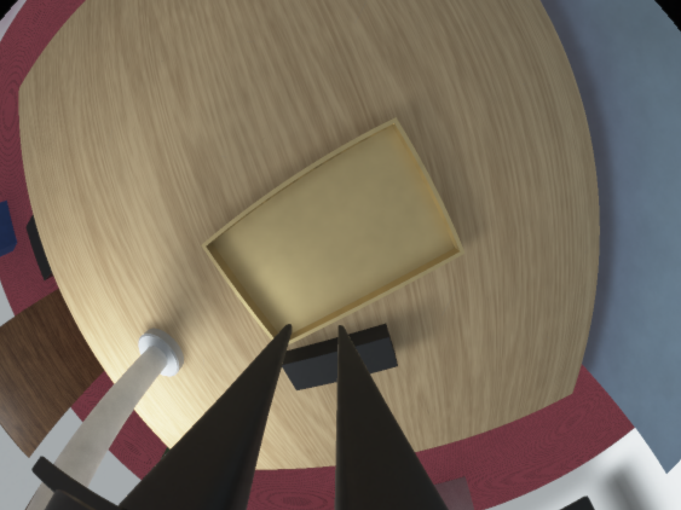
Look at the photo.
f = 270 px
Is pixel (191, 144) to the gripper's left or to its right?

Left

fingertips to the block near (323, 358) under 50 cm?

Yep

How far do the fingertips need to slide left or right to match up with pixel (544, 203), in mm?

Right by 283 mm

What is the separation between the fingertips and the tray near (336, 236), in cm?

20.5 cm

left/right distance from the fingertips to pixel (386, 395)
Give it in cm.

Right by 8.6 cm

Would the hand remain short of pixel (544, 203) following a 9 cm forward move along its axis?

Yep

